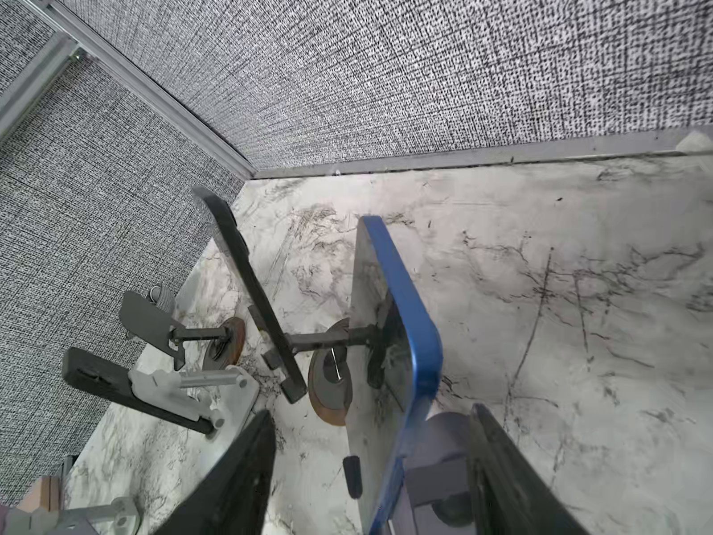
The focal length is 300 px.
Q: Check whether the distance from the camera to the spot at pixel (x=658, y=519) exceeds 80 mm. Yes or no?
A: Yes
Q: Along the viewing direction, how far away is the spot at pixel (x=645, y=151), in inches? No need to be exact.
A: Approx. 9 in
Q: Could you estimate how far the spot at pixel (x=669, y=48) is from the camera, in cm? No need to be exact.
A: Approx. 19 cm
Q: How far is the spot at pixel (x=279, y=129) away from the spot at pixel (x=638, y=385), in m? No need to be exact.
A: Approx. 0.59 m
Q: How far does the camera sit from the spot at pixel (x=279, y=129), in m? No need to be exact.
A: Approx. 0.57 m
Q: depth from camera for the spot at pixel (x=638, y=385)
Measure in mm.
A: Approx. 162 mm
